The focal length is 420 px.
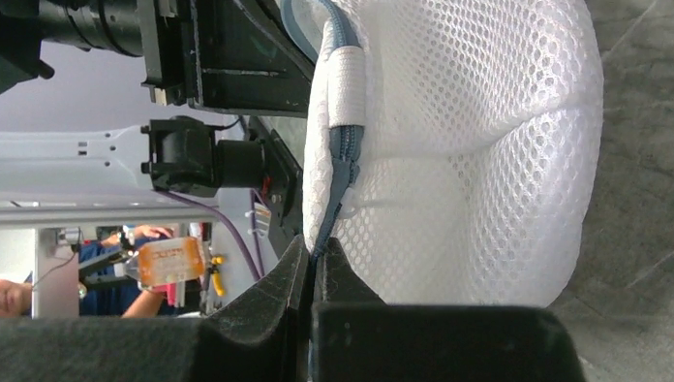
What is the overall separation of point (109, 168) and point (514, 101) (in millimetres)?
448

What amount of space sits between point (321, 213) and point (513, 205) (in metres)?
0.060

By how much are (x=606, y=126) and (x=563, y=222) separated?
0.073 m

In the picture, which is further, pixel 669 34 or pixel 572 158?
pixel 669 34

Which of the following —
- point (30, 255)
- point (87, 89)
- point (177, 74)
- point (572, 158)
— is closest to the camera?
point (572, 158)

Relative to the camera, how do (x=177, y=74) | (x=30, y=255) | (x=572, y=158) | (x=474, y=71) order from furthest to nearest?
(x=30, y=255)
(x=177, y=74)
(x=474, y=71)
(x=572, y=158)

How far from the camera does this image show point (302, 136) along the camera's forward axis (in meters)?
0.474

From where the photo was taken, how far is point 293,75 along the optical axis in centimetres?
23.6

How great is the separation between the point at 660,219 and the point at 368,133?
0.114 meters

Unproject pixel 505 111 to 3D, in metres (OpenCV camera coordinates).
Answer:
(0.053, -0.025, 0.132)

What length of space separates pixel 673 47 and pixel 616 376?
0.414 feet

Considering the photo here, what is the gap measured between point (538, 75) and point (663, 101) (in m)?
0.066

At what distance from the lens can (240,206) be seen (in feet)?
2.334

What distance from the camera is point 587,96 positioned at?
11.7cm

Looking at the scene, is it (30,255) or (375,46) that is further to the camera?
(30,255)

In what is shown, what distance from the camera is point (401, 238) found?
0.154 meters

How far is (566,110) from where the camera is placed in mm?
118

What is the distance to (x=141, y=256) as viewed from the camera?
3.278 feet

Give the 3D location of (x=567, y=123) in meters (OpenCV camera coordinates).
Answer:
(0.065, -0.019, 0.118)

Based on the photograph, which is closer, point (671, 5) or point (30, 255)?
point (671, 5)

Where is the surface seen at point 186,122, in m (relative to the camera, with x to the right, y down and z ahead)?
(-0.178, -0.081, 0.496)

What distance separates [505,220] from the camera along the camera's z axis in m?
0.132

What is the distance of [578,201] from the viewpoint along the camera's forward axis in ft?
0.399
